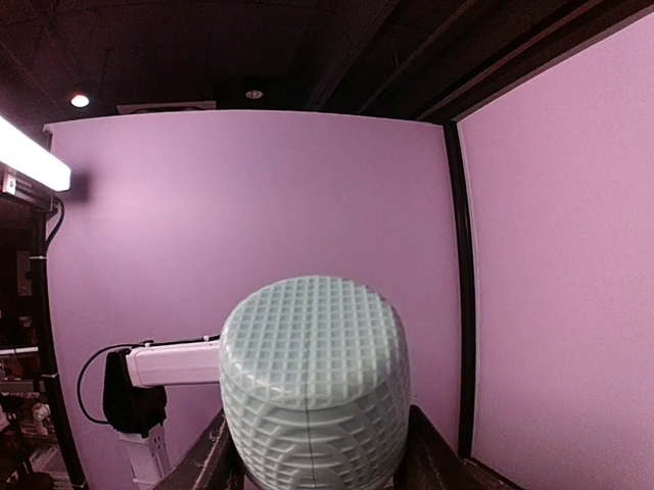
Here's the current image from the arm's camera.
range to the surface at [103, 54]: 2.50 m.
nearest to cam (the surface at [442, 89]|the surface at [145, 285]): The surface at [145, 285].
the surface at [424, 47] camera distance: 2.41 m.
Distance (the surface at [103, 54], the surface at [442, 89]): 3.22 m.
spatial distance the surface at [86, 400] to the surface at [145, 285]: 0.31 m.
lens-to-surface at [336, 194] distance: 0.79 m.
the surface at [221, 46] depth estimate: 2.79 m.
